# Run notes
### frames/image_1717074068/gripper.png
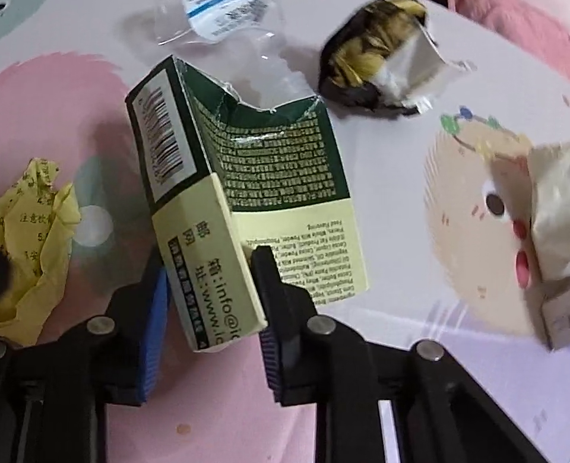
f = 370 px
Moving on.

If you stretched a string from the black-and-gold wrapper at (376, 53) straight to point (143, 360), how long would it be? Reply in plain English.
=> About 5.8 inches.
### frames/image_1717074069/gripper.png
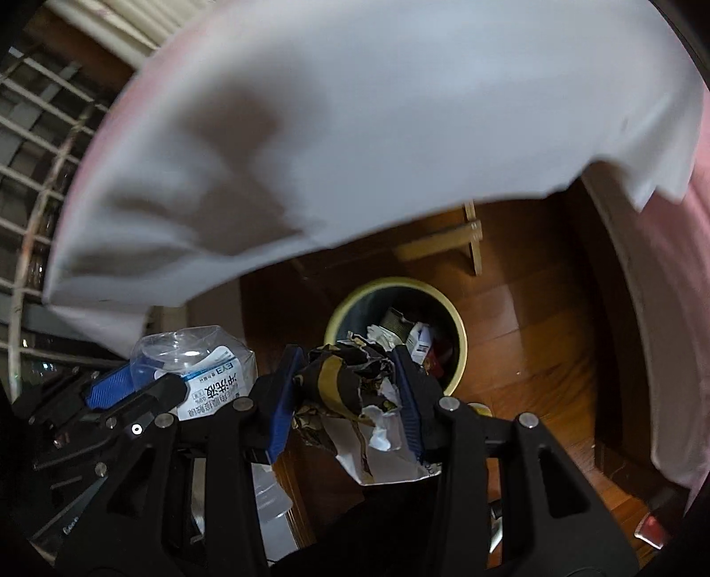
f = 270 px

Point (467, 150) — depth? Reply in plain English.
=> Maybe 4.2 inches.
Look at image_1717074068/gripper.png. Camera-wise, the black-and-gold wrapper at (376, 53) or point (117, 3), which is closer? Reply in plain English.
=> The nearer one is the black-and-gold wrapper at (376, 53).
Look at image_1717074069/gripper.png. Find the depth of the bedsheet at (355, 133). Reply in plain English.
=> Approximately 3.7 inches.
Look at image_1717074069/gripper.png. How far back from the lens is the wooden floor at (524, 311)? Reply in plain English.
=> The wooden floor at (524, 311) sits about 22.0 inches away.
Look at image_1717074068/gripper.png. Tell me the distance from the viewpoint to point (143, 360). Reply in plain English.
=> Depth: 2.8 inches.
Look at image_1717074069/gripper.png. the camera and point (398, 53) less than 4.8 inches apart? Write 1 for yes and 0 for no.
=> 1
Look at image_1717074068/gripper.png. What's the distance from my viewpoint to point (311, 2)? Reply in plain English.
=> Around 9.3 inches.
